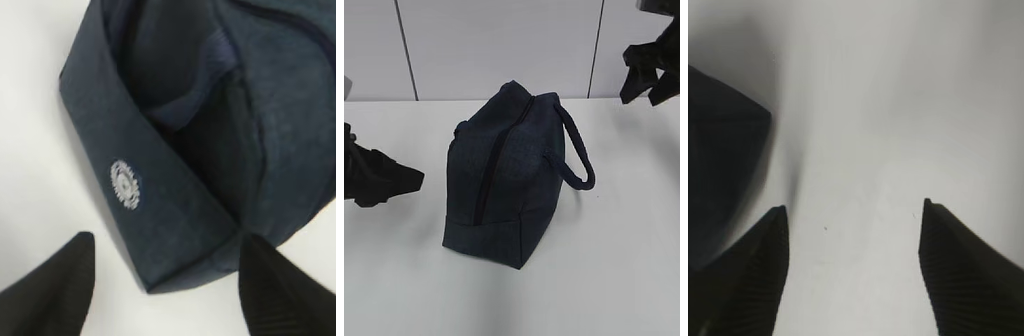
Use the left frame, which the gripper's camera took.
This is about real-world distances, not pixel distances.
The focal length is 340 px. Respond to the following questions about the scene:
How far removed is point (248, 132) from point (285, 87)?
22 millimetres

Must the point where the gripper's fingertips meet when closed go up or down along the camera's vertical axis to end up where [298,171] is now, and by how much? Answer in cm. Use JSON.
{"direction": "up", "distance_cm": 3.0}

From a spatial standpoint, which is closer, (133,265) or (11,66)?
(133,265)

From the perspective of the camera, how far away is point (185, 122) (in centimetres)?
17.2

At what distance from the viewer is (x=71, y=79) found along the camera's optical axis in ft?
0.958

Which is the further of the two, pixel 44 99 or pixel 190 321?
pixel 44 99

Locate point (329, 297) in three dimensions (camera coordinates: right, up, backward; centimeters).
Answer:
(3.8, -3.0, -8.3)

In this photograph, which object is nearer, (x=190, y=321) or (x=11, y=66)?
(x=190, y=321)

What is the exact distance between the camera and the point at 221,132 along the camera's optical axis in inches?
6.04

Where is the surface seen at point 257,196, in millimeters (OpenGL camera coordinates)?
(39, -12, -150)

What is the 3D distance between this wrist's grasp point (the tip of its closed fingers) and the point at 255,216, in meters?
0.054

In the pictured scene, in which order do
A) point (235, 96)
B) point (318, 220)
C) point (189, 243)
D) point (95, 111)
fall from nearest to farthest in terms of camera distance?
point (235, 96) < point (189, 243) < point (95, 111) < point (318, 220)

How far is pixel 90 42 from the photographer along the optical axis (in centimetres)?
23.8

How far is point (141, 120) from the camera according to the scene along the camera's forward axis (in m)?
0.192

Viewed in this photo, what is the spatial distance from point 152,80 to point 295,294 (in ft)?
0.451

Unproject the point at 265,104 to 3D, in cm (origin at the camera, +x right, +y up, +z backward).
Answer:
(3.8, 2.5, -13.4)

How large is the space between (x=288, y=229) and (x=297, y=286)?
0.305ft

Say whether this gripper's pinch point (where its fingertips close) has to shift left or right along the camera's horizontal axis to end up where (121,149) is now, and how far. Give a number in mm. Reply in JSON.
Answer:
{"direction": "left", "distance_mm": 31}

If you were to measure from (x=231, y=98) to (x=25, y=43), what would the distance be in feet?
1.018

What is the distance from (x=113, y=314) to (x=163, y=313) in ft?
0.119

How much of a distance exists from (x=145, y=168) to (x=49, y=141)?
0.144 m

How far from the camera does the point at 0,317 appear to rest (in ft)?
0.217

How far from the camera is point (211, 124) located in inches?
6.16

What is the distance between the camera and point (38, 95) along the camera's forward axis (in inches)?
13.27

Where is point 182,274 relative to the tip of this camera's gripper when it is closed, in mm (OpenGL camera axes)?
(9, -34, -92)

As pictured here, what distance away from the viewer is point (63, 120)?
0.327 meters

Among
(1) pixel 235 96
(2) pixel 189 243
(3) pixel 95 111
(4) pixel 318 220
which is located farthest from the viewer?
(4) pixel 318 220
